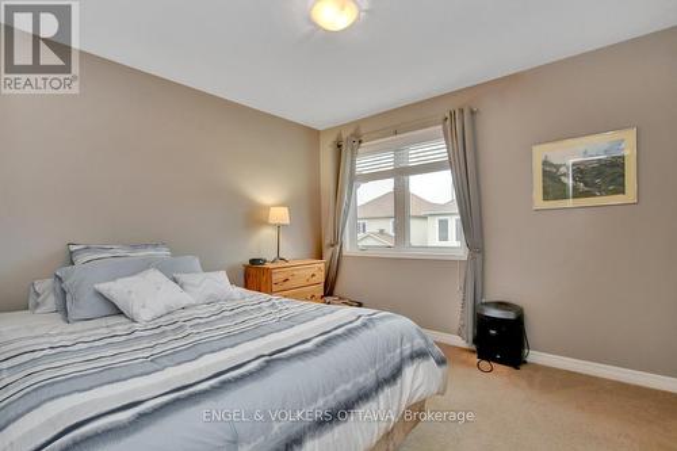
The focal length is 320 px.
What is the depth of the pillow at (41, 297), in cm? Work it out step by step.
Edge pixels: (43, 279), (43, 313)
Real span: about 21.4 cm
Span in the image = 313 - 279 = 34 px
Distance from the camera = focal length * real span / span in the image = 320 * 21.4 / 34 = 201.4 cm
